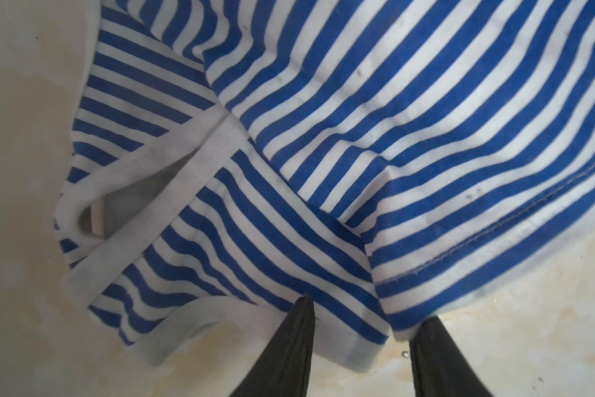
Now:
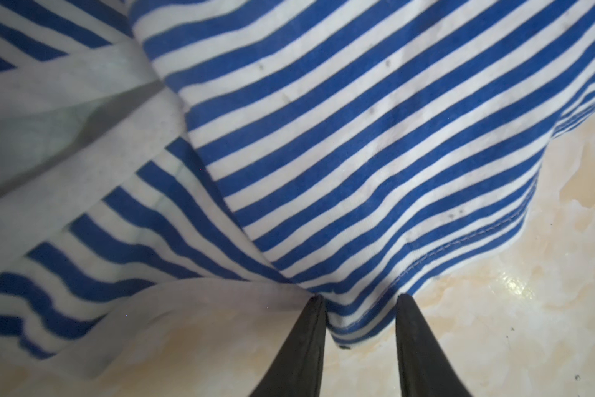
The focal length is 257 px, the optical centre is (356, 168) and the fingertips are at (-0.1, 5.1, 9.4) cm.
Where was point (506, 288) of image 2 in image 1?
[524, 329]
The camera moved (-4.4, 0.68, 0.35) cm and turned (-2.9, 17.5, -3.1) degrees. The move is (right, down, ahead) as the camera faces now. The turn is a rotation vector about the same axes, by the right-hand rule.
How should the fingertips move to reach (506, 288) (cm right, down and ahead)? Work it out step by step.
Same point in image 1: (524, 329)
Lens distortion: small
With the camera's turn undone = (524, 329) rotated by (2.9, -17.5, 3.1) degrees = (418, 298)
Disparity in x = 418 - 506 = -88 px
Pixels from centre = 418 - 356 = 62 px
Depth = (focal length * move right - pixels from centre * move ahead) / disparity = (257 * (-4.4) - 62 * 0.35) / (-88) = (-1130.8 - 21.7) / (-88) = -1152.5 / (-88) = 13.1 cm
Right of the camera: about 7.6 cm
Down from the camera: about 5.7 cm
Offset = (right, down, depth) - fingertips = (7.6, 5.7, 13.1) - (-0.1, 5.1, 9.4) = (7.7, 0.6, 3.7) cm
Is that point where the fingertips would close? no
